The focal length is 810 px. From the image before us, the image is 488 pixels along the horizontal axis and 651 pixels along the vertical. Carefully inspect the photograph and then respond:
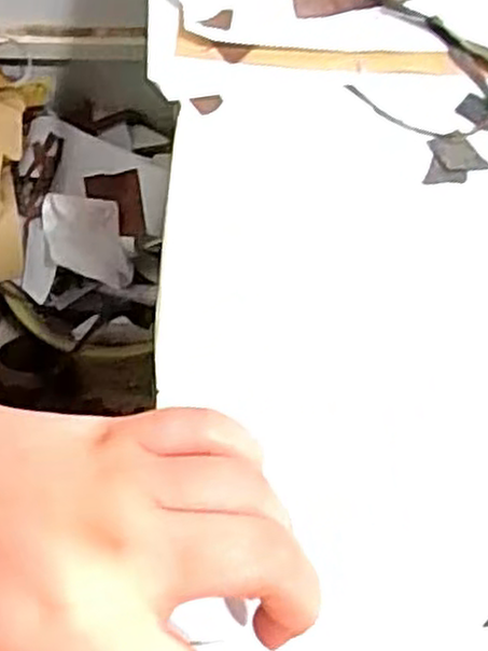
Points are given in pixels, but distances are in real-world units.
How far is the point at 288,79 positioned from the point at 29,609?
25.1cm

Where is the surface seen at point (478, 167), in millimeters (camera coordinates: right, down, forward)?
(98, -66, 355)

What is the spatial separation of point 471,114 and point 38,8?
55.5 centimetres

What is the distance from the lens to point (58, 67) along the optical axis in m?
0.810

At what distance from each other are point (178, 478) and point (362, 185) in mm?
169

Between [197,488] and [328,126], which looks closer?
[197,488]

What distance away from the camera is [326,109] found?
1.182 ft

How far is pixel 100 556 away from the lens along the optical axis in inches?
8.95

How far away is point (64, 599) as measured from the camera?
224 mm

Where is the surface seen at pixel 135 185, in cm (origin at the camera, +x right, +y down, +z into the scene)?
(-10.7, -13.7, 78.9)

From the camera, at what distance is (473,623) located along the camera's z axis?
0.288 meters

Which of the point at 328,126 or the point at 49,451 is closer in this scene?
the point at 49,451

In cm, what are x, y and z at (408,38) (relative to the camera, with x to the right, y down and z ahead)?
(7.3, -12.8, 37.2)

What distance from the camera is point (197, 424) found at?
254mm

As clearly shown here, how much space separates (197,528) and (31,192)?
0.678 m

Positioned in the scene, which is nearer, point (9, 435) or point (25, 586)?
point (25, 586)

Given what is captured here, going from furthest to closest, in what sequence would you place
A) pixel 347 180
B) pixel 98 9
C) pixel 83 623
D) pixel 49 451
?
pixel 98 9 > pixel 347 180 > pixel 49 451 > pixel 83 623

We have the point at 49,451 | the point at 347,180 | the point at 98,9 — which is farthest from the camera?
the point at 98,9

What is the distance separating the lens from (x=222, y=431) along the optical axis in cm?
25.6

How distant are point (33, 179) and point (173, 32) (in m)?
0.495

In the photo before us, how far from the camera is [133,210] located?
0.785 m

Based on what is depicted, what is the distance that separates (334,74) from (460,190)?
0.248ft

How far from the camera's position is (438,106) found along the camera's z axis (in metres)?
0.363
